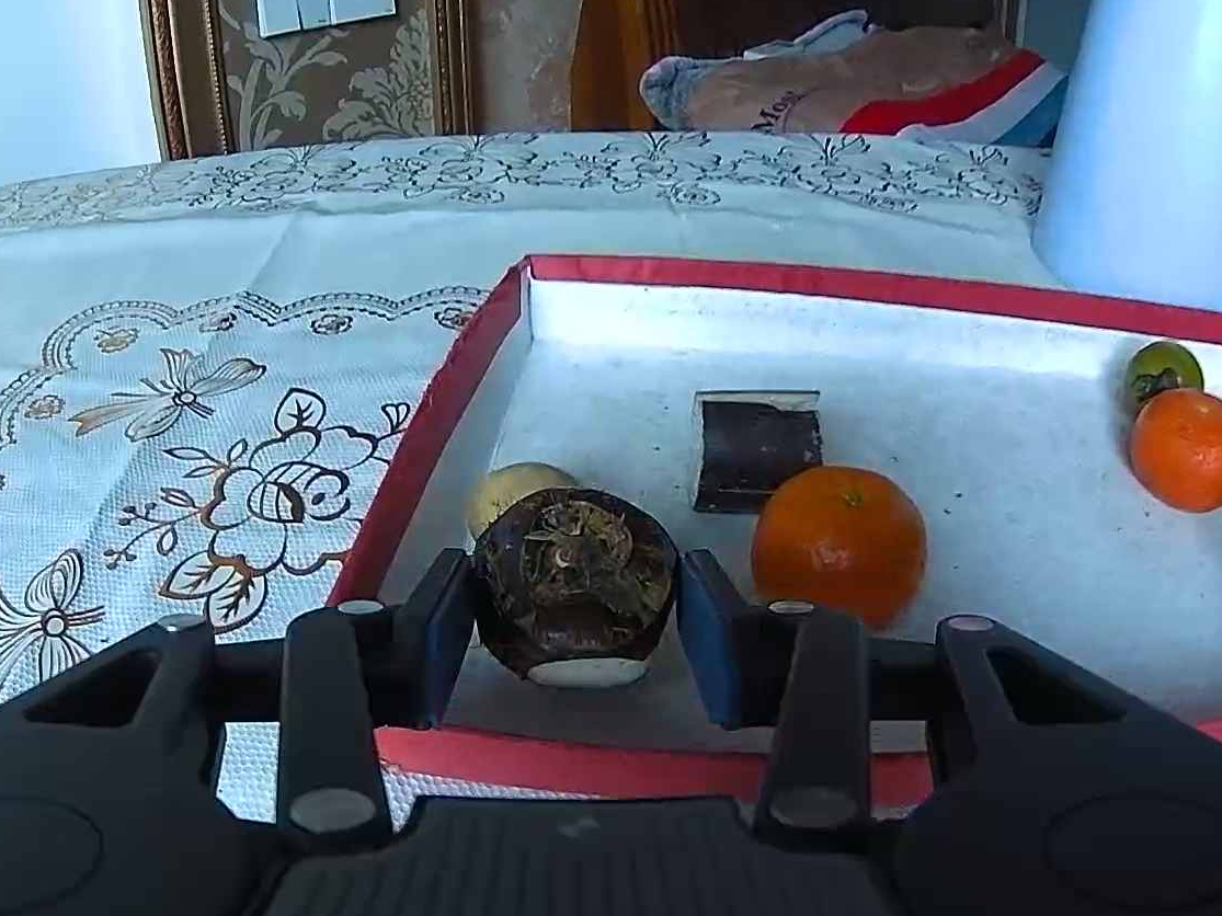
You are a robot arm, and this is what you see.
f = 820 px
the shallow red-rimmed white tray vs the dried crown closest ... The dried crown.
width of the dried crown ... 38 mm.
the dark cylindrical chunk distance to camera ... 207 mm.
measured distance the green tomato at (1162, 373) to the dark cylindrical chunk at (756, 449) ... 165 mm.
